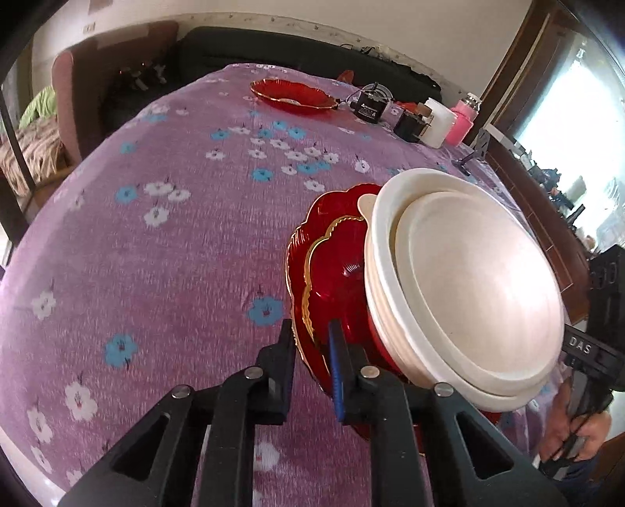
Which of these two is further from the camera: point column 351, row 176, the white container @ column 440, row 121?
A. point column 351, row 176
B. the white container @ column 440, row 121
B
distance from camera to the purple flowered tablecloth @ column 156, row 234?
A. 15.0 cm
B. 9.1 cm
A
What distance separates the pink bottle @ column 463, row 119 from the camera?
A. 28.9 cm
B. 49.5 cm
B
